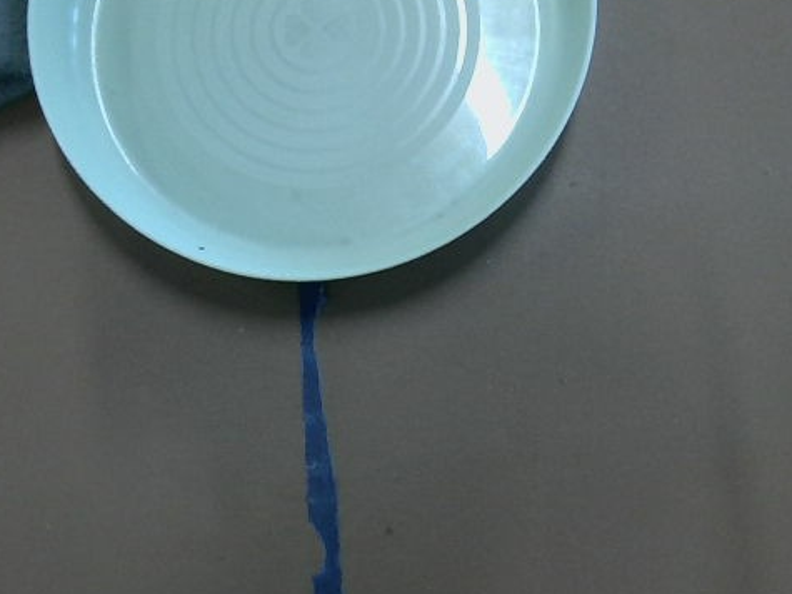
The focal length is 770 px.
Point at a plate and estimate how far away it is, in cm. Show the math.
Location: (290, 114)
Edges: (45, 114), (569, 114)
Size in pixels = 569 - 45 = 524 px
Real size ~ 17.2 cm
Distance = focal length * real size / size in pixels = 770 * 17.2 / 524 = 25.3 cm
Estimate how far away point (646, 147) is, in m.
0.261
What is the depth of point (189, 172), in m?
0.262
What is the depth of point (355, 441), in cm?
25.3
